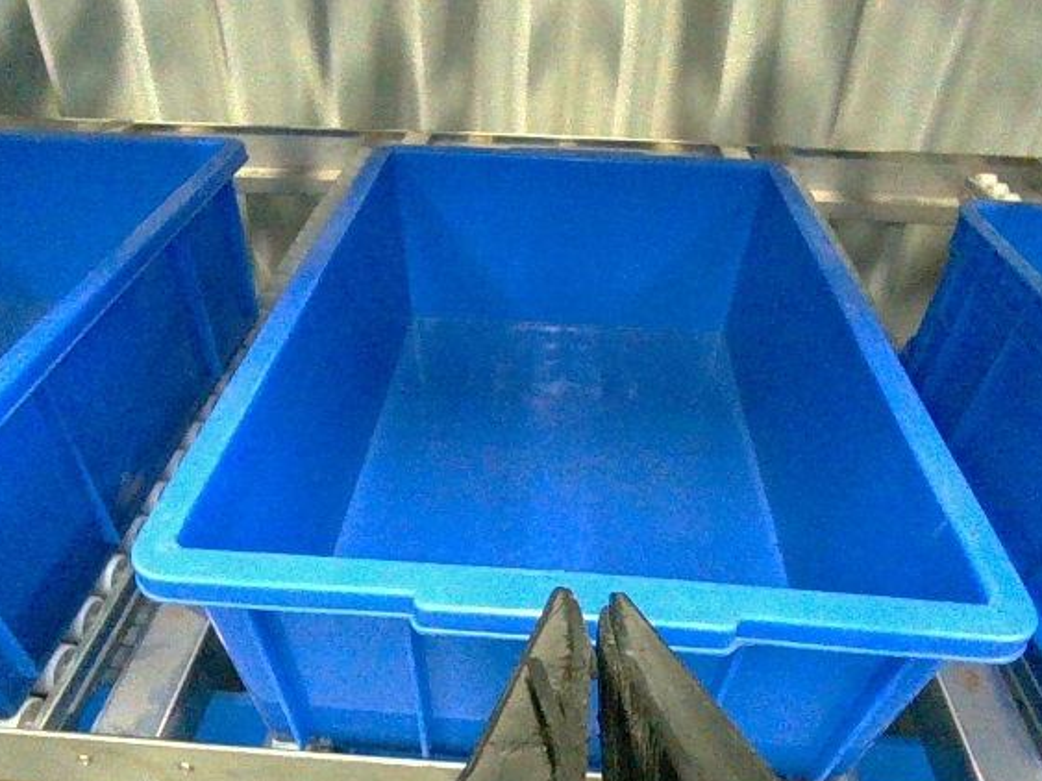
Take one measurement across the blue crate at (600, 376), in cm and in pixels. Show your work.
True size ≈ 34.9 cm
Edges: (203, 432), (962, 483)
Size in pixels = √((962 − 203)² + (483 − 432)²) = 761 px
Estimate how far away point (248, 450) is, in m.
0.370
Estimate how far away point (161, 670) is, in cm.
40.6
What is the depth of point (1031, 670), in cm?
40.9
